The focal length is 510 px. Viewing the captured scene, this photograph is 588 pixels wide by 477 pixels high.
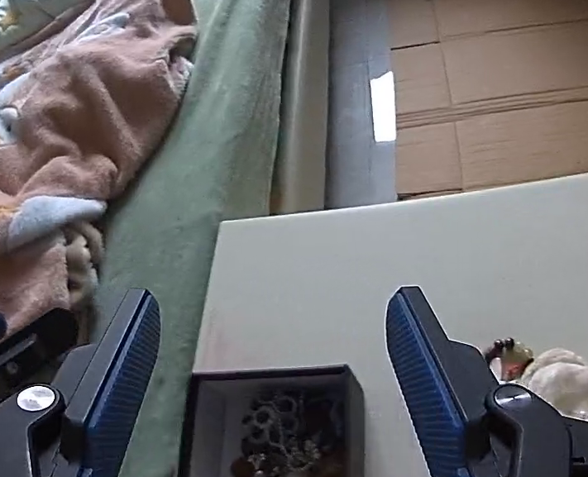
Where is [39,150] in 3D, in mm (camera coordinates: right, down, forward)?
(-278, -91, 502)

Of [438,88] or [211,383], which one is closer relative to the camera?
[211,383]

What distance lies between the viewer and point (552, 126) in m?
0.904

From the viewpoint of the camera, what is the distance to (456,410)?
87mm

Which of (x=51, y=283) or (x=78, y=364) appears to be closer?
(x=78, y=364)

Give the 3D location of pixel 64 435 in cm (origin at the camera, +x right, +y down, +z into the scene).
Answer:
(-4.0, 3.6, 7.9)

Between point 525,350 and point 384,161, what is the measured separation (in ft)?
2.411

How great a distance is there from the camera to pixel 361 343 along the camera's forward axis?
0.358m

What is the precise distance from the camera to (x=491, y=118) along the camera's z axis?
969mm

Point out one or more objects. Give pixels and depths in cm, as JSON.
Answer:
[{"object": "open black box", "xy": [271, 458], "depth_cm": 31.2}]

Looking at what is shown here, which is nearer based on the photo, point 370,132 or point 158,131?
point 158,131

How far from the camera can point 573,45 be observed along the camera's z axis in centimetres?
98.8

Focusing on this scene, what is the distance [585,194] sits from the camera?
1.152 ft

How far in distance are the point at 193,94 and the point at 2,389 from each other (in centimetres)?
47.8

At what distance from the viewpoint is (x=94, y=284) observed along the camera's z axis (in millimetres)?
440

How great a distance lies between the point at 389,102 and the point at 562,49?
437 millimetres

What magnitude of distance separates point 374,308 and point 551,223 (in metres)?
0.149

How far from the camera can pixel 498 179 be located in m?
0.893
